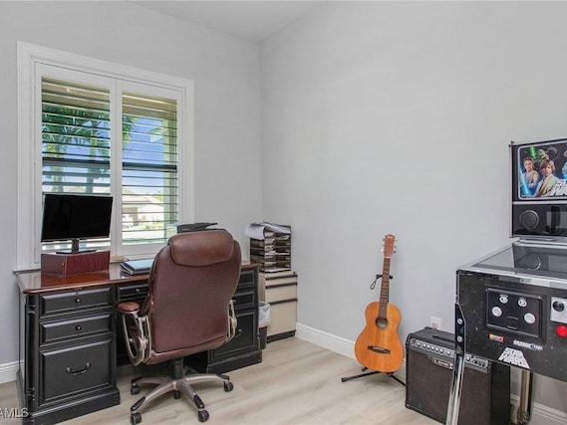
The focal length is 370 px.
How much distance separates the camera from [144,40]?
323 centimetres

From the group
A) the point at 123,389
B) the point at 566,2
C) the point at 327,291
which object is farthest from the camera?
the point at 327,291

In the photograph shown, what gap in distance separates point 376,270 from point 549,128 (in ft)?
4.70

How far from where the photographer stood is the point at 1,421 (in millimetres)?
2105

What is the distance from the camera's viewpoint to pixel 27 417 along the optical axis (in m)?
2.03

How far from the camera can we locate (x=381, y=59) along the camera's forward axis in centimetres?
281

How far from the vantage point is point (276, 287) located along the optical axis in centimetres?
344

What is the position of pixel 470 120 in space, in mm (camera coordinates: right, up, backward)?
(1163, 569, -2313)

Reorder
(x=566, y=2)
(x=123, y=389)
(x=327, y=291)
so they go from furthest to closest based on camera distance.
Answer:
(x=327, y=291) > (x=123, y=389) > (x=566, y=2)

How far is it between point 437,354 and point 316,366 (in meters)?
1.04

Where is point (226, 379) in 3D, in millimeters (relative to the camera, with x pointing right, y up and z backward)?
(-385, -1132, -2497)

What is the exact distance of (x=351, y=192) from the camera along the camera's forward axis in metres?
3.07

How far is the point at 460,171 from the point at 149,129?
2559 millimetres

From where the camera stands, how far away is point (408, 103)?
2654mm

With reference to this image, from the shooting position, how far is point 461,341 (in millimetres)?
1504

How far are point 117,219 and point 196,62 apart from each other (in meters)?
1.67

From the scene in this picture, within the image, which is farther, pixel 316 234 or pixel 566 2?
pixel 316 234

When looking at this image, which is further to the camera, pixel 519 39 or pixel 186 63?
pixel 186 63

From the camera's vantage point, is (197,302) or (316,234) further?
(316,234)

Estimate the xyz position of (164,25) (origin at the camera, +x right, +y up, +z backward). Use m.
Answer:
(-1.07, 1.70, -3.34)

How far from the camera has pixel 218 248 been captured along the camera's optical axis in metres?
2.15

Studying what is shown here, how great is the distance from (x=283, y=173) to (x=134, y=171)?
4.62ft

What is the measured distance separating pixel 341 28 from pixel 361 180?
4.30 ft
